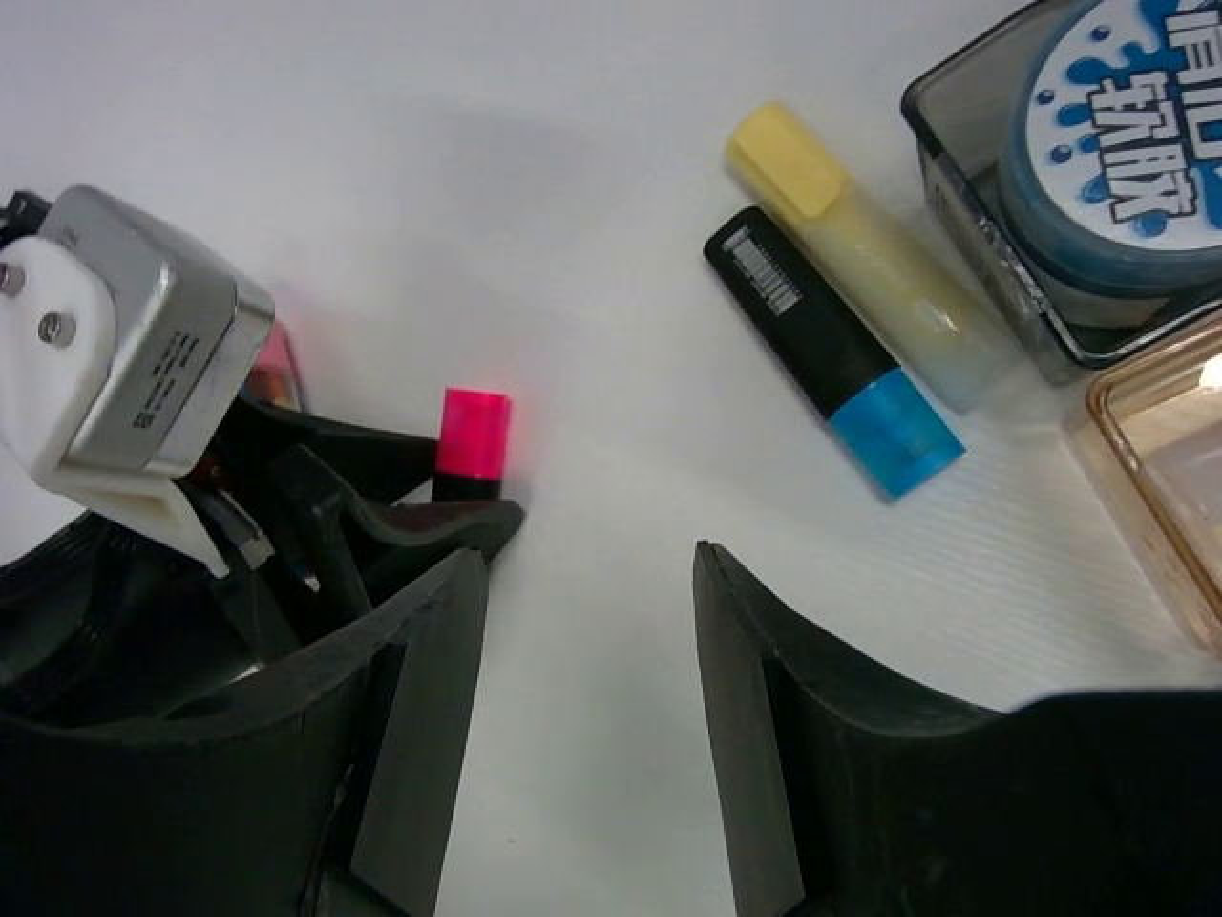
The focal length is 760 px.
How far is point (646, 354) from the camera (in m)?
0.267
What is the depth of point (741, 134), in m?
0.242
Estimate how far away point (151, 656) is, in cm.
18.4
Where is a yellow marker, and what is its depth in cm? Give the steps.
Position in the image: (902, 291)
Edges: (745, 123), (990, 383)
Span in pixels = sqrt((990 - 745)**2 + (383 - 123)**2) = 357 px
Actual span ~ 11.1 cm
Depth = focal length * actual span / span in pixels = 760 * 11.1 / 357 = 23.6 cm
